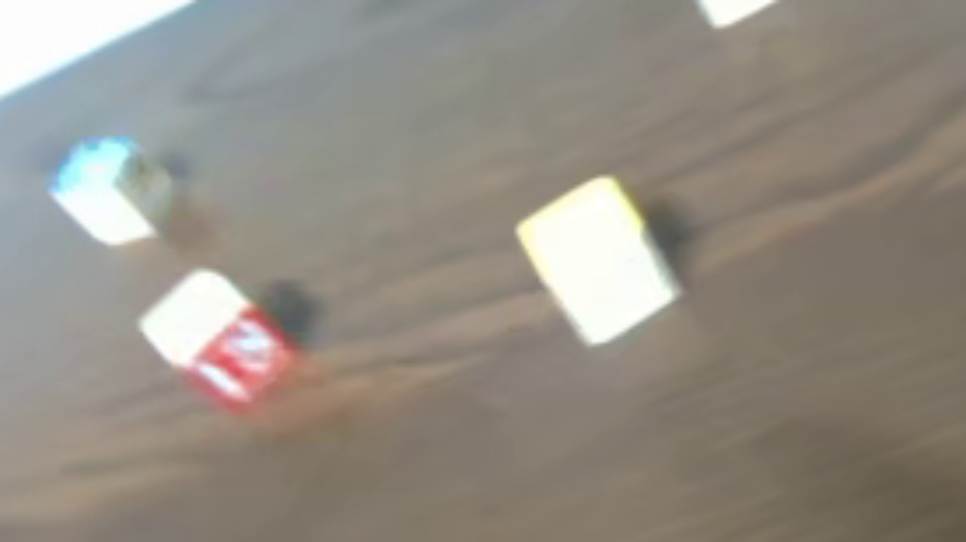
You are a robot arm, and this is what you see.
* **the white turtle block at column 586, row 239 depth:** 0.321 m
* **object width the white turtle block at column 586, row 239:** 0.031 m
